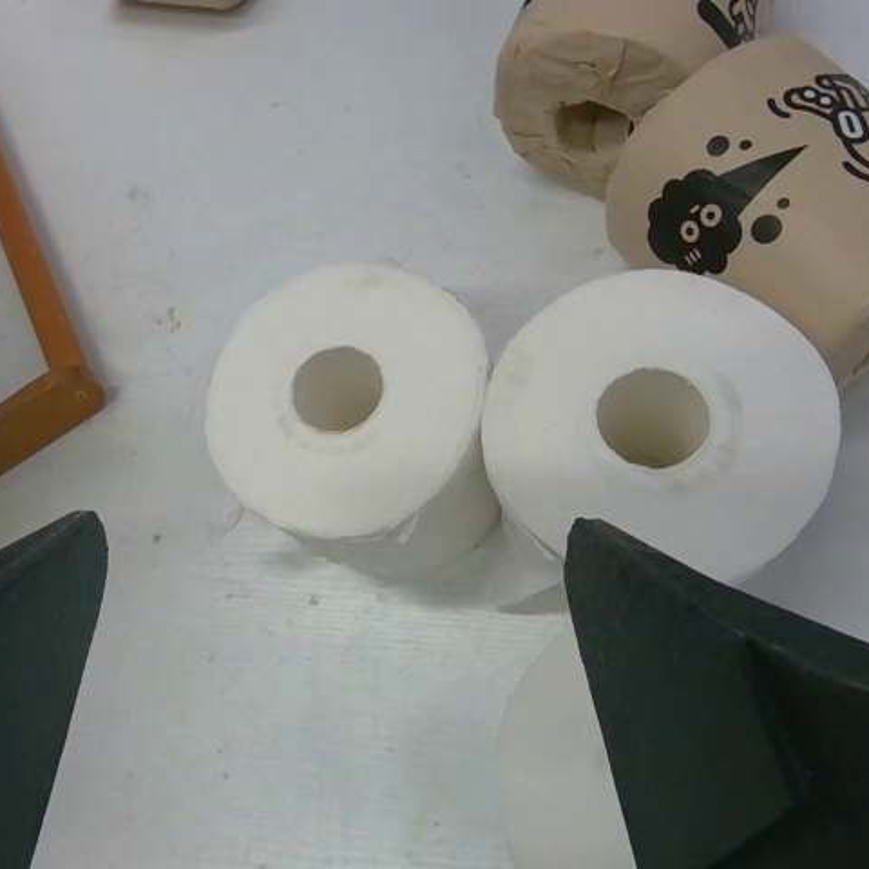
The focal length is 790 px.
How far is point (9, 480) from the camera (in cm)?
45.1
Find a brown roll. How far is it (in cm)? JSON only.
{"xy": [784, 190], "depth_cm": 26.9}
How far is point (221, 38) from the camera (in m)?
0.516
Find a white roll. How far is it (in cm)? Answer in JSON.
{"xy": [352, 366], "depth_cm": 30.2}
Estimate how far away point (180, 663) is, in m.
0.385
